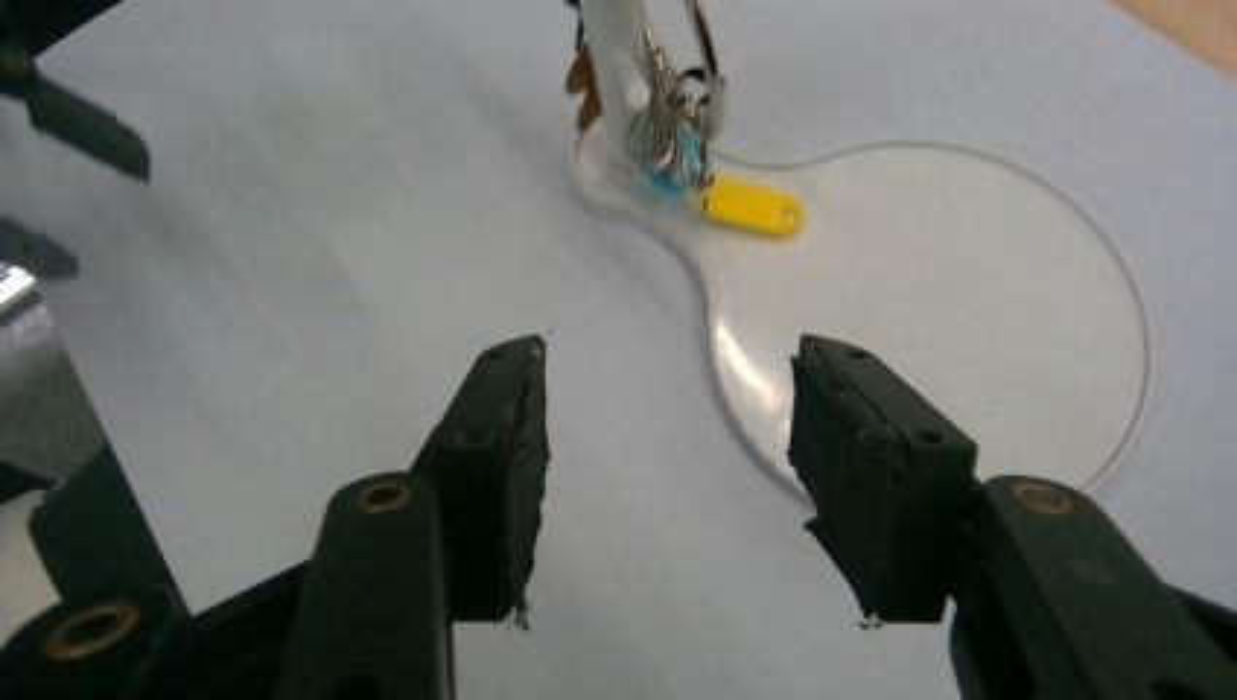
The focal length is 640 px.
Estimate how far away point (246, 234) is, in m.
0.322
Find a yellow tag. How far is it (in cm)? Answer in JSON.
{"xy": [745, 205], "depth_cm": 27.8}
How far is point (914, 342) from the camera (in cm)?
25.2
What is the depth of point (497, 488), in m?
0.072
